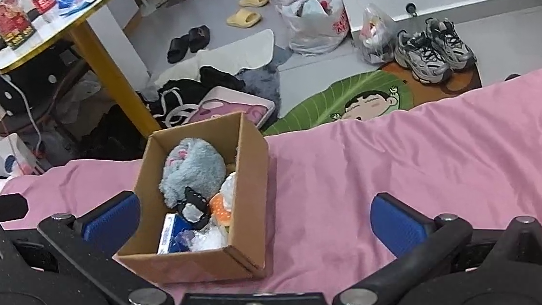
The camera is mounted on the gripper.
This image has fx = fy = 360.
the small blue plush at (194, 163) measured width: 9cm
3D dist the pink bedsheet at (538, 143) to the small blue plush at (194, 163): 45cm
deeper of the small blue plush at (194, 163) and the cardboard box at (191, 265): the small blue plush
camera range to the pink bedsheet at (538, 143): 34cm
